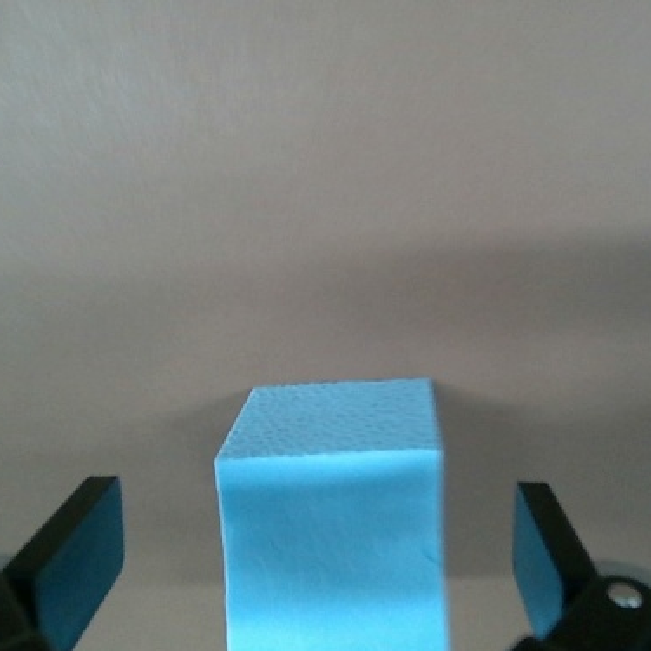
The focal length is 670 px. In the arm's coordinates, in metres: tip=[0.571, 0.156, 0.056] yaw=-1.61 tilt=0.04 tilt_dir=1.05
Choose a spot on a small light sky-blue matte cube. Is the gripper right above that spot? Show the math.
Small light sky-blue matte cube: pixel (332, 519)
Going straight down, the gripper lands at: (324, 497)
Gap right in the image ≈ 0.002 m
Gap up in the image ≈ -0.002 m
Image right, in the arm's axes = (cos(yaw), sin(yaw)) = (cos(-1.61), sin(-1.61)) = (-0.039, -0.999)
Image up, in the arm's axes = (-sin(yaw), cos(yaw)) = (0.999, -0.039)
Move = gap right × image right + gap up × image up = 0.002 × (-0.039, -0.999) + (-0.002) × (0.999, -0.039) = (-0.002, -0.002) m
Target = tip + move = (0.571, 0.156) + (-0.002, -0.002) = (0.569, 0.154) m
Length of the move = √((-0.002)² + (-0.002)²) = 0.003 m
Lined up (within 0.02 m)? 0.003 < 0.02, so yes
